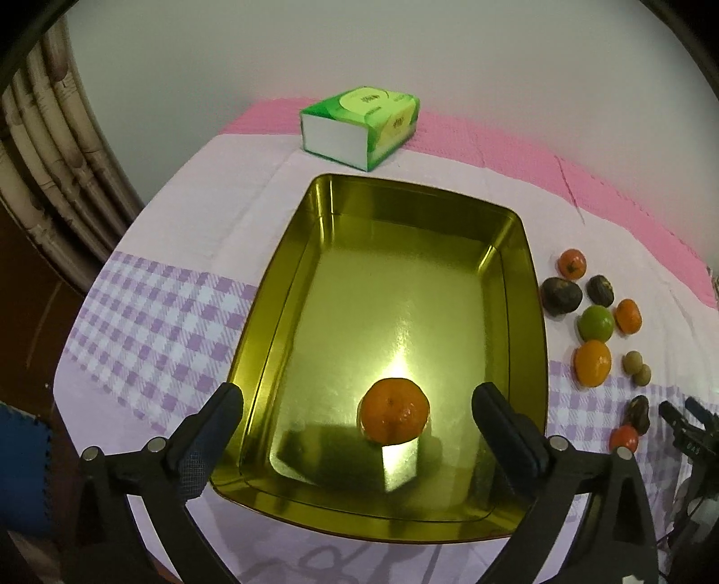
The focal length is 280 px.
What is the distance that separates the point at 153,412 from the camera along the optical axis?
0.157m

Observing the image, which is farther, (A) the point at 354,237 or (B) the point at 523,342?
(A) the point at 354,237

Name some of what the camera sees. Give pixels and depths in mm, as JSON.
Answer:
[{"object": "gold tin tray", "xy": [288, 252], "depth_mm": 185}]

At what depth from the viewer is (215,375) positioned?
0.174 m

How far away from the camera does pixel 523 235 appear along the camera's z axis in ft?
0.594

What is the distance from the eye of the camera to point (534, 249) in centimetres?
24.1

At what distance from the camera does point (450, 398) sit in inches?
6.81

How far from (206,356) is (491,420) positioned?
186 mm

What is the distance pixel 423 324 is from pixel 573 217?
0.285 metres

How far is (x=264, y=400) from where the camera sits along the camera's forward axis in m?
0.167

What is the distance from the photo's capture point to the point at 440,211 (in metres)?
0.219

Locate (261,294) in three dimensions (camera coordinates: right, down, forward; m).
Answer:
(-0.057, -0.006, 0.156)

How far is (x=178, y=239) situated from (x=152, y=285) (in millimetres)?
55

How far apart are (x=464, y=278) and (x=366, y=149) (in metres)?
0.168

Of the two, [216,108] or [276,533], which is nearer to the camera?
[276,533]

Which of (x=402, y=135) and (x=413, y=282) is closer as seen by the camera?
(x=413, y=282)

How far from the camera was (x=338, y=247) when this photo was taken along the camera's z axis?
0.228 metres

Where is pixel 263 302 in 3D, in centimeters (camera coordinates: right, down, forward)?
(-5.7, -0.1, 16.0)
